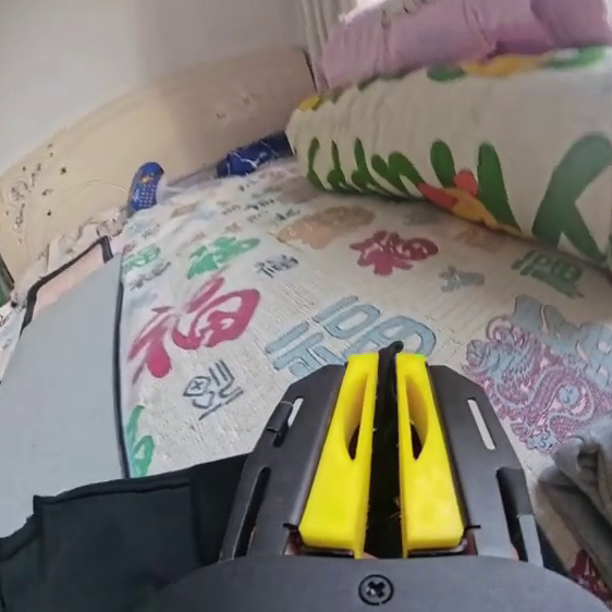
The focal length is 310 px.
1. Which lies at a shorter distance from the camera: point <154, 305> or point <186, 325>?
point <186, 325>
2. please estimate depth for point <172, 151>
Somewhere near 2.006 m.
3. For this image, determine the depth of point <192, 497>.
Estimated at 0.298 m.
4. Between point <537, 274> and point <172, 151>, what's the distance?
roughly 2.325 m
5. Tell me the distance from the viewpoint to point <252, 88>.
Roughly 2.016 m.
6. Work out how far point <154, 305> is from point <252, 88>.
Around 2.056 m, point to point.
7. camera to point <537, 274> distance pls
About 0.431 m.
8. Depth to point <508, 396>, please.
Estimated at 0.284 m.
